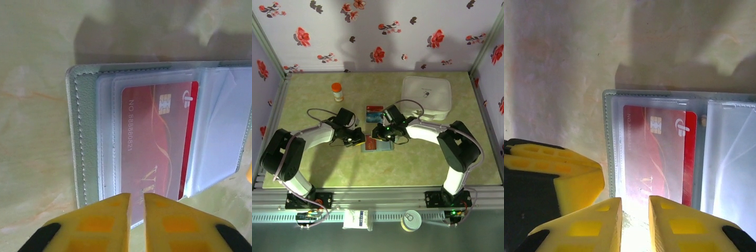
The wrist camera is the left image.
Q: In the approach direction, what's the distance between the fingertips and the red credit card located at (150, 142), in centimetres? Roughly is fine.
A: 3 cm
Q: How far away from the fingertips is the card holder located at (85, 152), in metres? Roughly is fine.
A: 0.03 m
